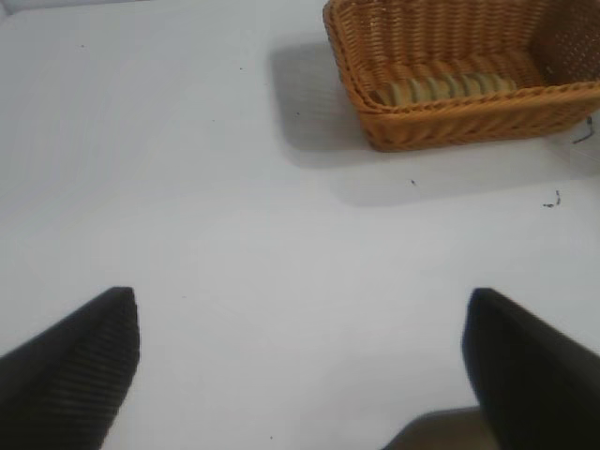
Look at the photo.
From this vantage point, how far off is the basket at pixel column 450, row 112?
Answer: 37.5 centimetres
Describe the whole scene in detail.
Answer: A brown woven basket sits on a plain white surface near the top right, with a pale tan, ridged item inside it. Small dark marks are scattered on the surface. Blurred dark gripper fingers come in from the lower left and right, and a blurry brown shape shows at the bottom edge.
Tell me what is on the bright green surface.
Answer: The surface is white, not bright green, and a brown woven basket is on it.
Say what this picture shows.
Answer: A gripper's view of a white surface with a brown woven basket holding a pale tan, ridged item.
